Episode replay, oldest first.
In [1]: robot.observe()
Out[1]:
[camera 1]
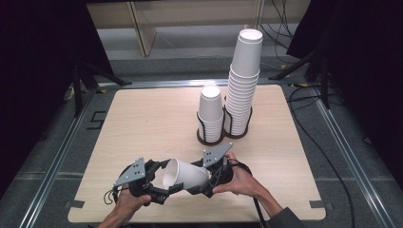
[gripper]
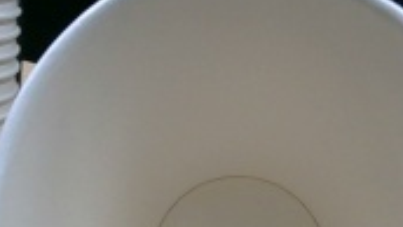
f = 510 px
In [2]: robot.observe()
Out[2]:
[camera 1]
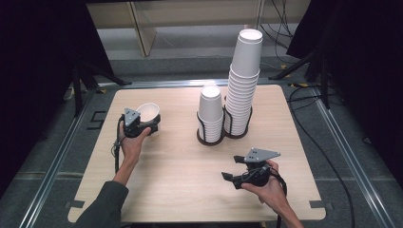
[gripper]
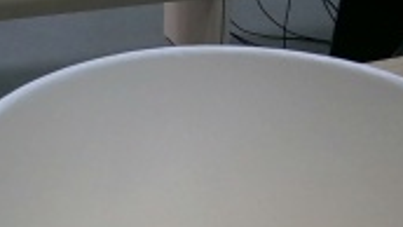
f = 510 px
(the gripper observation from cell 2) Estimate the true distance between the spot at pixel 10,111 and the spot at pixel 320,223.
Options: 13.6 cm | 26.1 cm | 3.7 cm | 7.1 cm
7.1 cm
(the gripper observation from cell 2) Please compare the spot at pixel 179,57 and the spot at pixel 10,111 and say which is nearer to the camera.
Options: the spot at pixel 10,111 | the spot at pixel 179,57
the spot at pixel 10,111
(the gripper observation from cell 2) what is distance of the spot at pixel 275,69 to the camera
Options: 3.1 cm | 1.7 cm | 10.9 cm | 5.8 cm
10.9 cm
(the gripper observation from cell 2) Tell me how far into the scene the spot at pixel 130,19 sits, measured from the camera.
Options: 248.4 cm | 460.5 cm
248.4 cm
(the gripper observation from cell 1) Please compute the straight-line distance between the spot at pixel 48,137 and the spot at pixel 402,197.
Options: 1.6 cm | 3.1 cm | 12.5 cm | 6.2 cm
6.2 cm
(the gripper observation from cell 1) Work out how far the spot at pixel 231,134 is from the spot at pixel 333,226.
3.0 cm.
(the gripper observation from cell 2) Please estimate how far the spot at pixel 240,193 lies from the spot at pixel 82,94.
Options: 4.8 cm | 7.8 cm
4.8 cm
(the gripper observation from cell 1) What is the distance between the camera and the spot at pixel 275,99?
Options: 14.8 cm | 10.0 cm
10.0 cm
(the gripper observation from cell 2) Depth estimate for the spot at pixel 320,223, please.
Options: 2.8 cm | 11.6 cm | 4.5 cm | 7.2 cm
11.6 cm
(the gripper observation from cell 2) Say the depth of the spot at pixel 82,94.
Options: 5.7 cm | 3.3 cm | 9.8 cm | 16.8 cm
9.8 cm
